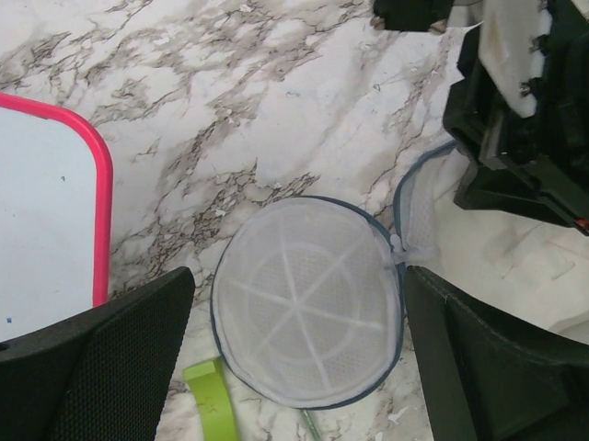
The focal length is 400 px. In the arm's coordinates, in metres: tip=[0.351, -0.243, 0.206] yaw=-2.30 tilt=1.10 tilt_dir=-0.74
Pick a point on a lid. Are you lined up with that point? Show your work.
Lid: at (306, 293)
Spot straight below the gripper: (301, 295)
Error right in the picture ≈ 0.004 m
Error up in the picture ≈ 0.002 m
Picture right, in the arm's axes = (cos(yaw), sin(yaw)) = (cos(-2.30), sin(-2.30)) = (-0.666, -0.746)
Picture up, in the arm's axes = (-sin(yaw), cos(yaw)) = (0.746, -0.666)
Move = error right * picture right + error up * picture up = 0.004 * (-0.666, -0.746) + 0.002 * (0.746, -0.666) = (-0.001, -0.004) m
Goal = tip + move = (0.351, -0.243) + (-0.001, -0.004) = (0.350, -0.247) m
Length of the move = sqrt((-0.001)^2 + (-0.004)^2) = 0.004 m
Lined up (within 0.02 m)? 0.004 < 0.02, so yes
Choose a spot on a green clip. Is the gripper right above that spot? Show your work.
Green clip: at (203, 377)
Spot straight below the gripper: (301, 295)
Error right in the picture ≈ -0.076 m
Error up in the picture ≈ -0.061 m
Picture right, in the arm's axes = (cos(yaw), sin(yaw)) = (cos(-2.30), sin(-2.30)) = (-0.666, -0.746)
Picture up, in the arm's axes = (-sin(yaw), cos(yaw)) = (0.746, -0.666)
Move = error right * picture right + error up * picture up = -0.076 * (-0.666, -0.746) + (-0.061) * (0.746, -0.666) = (0.005, 0.097) m
Goal = tip + move = (0.351, -0.243) + (0.005, 0.097) = (0.356, -0.146) m
Length of the move = sqrt(0.005^2 + 0.097^2) = 0.097 m
Lined up (within 0.02 m)? 0.097 >= 0.02, so no
